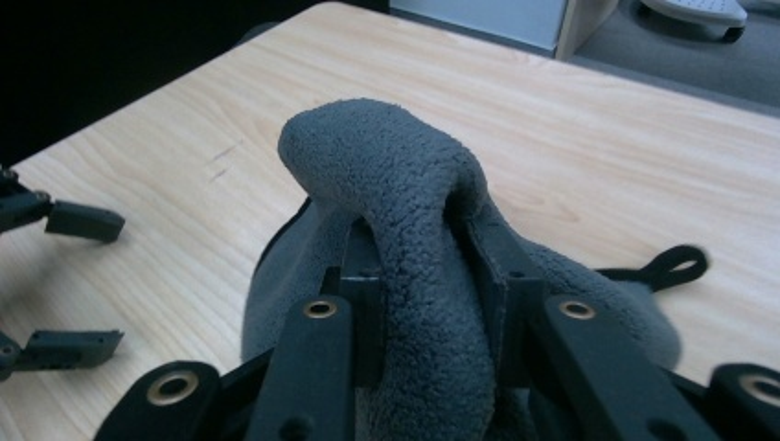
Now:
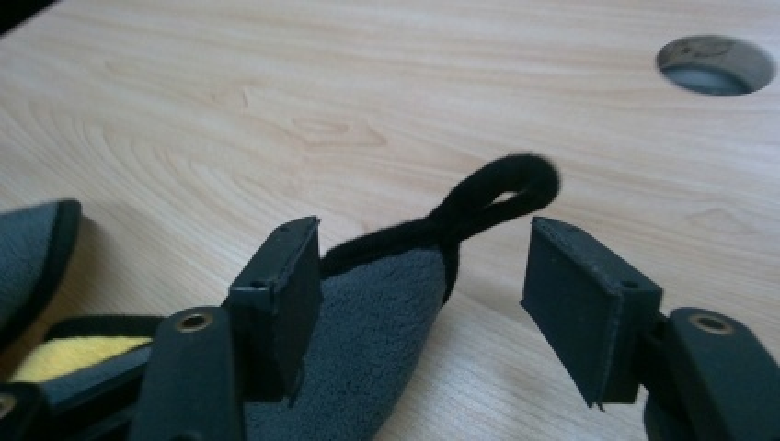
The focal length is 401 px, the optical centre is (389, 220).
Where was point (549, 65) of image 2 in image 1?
[705, 182]
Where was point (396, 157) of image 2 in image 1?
[588, 233]
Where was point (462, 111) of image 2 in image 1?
[638, 206]
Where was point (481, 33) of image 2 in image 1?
[644, 144]
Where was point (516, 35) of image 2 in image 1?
[674, 151]
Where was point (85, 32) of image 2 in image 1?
[291, 69]
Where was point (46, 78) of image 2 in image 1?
[267, 103]
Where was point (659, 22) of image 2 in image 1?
out of view
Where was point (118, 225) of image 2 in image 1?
hidden
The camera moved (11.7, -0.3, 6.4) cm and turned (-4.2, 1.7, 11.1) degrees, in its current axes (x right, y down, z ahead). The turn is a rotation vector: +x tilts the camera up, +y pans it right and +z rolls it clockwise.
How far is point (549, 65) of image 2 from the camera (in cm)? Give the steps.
In image 1: (705, 182)
Lens distortion: small
With the camera's turn undone = (705, 182) rotated by (4.2, -1.7, -11.1) degrees = (675, 95)
Shift in x = 675 - 549 = 126 px
Pixels from centre = 675 - 389 = 286 px
Depth = (focal length · move right - pixels from centre · move ahead) / shift = (401 · 11.7 - 286 · 6.4) / 126 = (4691.7 - 1830.4) / 126 = 2861.3 / 126 = 22.7 cm
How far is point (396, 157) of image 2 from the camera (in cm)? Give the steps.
In image 1: (588, 233)
Lens distortion: small
With the camera's turn undone = (588, 233) rotated by (4.2, -1.7, -11.1) degrees = (570, 167)
Shift in x = 570 - 396 = 174 px
Pixels from centre = 570 - 389 = 181 px
Depth = (focal length · move right - pixels from centre · move ahead) / shift = (401 · 11.7 - 181 · 6.4) / 174 = (4691.7 - 1158.4) / 174 = 3533.3 / 174 = 20.3 cm
